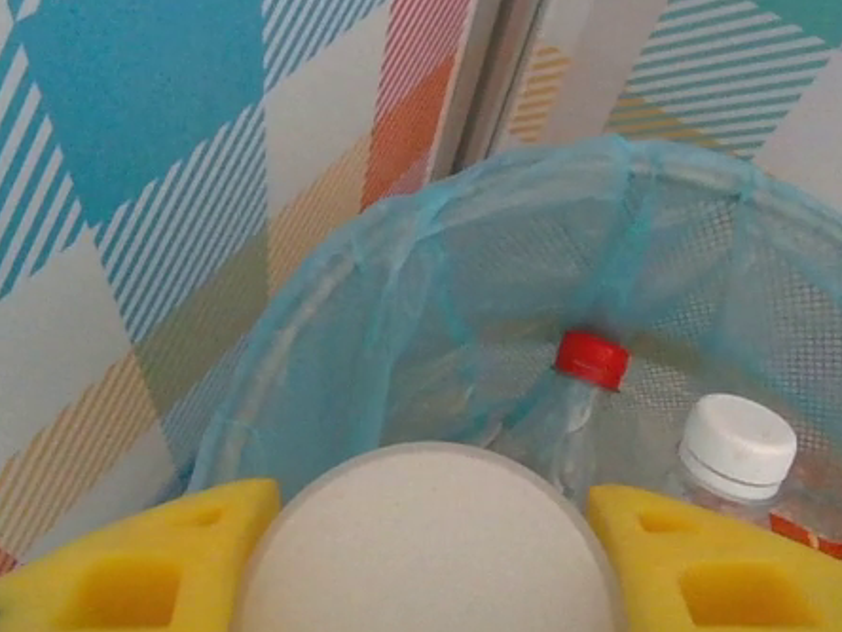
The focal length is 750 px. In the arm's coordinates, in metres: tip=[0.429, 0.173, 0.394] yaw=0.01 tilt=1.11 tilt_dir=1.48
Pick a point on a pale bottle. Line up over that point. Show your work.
Pale bottle: at (429, 594)
Where the gripper would land: (433, 527)
Gap right in the image ≈ -0.003 m
Gap up in the image ≈ -0.011 m
Image right, in the arm's axes = (cos(yaw), sin(yaw)) = (cos(0.01), sin(0.01)) = (1.000, 0.010)
Image up, in the arm's axes = (-sin(yaw), cos(yaw)) = (-0.010, 1.000)
Move = gap right * image right + gap up * image up = -0.003 * (1.000, 0.010) + (-0.011) * (-0.010, 1.000) = (-0.003, -0.011) m
New position = tip + move = (0.429, 0.173) + (-0.003, -0.011) = (0.426, 0.162) m
Length of the move = sqrt((-0.003)^2 + (-0.011)^2) = 0.011 m
Lined up already (within 0.02 m)? 0.011 < 0.02, so yes
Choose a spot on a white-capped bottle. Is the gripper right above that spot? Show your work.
White-capped bottle: at (734, 454)
Where the gripper would land: (433, 527)
Gap right in the image ≈ 0.110 m
Gap up in the image ≈ 0.054 m
Image right, in the arm's axes = (cos(yaw), sin(yaw)) = (cos(0.01), sin(0.01)) = (1.000, 0.010)
Image up, in the arm's axes = (-sin(yaw), cos(yaw)) = (-0.010, 1.000)
Move = gap right * image right + gap up * image up = 0.110 * (1.000, 0.010) + 0.054 * (-0.010, 1.000) = (0.109, 0.055) m
New position = tip + move = (0.429, 0.173) + (0.109, 0.055) = (0.538, 0.228) m
Length of the move = sqrt(0.109^2 + 0.055^2) = 0.122 m
Lined up (within 0.02 m)? 0.122 >= 0.02, so no
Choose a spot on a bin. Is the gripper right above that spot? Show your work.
Bin: at (590, 160)
Where the gripper would land: (433, 527)
Gap right in the image ≈ 0.069 m
Gap up in the image ≈ 0.143 m
Image right, in the arm's axes = (cos(yaw), sin(yaw)) = (cos(0.01), sin(0.01)) = (1.000, 0.010)
Image up, in the arm's axes = (-sin(yaw), cos(yaw)) = (-0.010, 1.000)
Move = gap right * image right + gap up * image up = 0.069 * (1.000, 0.010) + 0.143 * (-0.010, 1.000) = (0.068, 0.144) m
New position = tip + move = (0.429, 0.173) + (0.068, 0.144) = (0.497, 0.317) m
Length of the move = sqrt(0.068^2 + 0.144^2) = 0.159 m
Lined up (within 0.02 m)? 0.159 >= 0.02, so no
